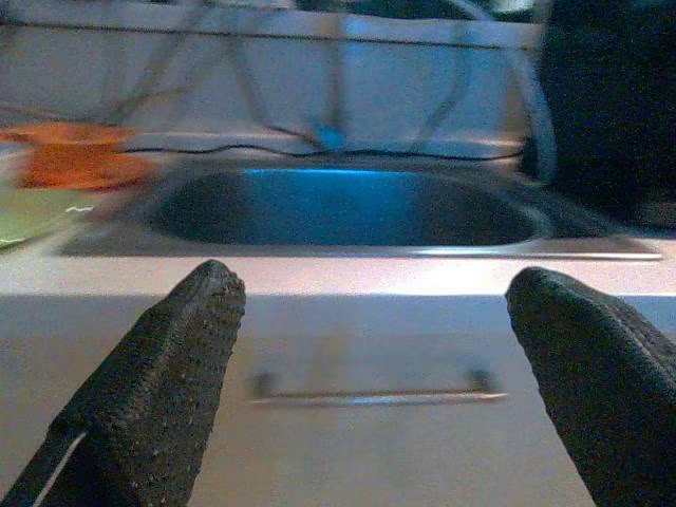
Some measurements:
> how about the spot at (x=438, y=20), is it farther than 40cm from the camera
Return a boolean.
true
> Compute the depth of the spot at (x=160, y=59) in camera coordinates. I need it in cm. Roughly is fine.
67cm
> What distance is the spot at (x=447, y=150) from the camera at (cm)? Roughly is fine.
78cm
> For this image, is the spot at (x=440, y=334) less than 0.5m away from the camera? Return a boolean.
true
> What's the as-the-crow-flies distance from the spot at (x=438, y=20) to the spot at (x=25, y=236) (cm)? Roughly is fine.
63cm
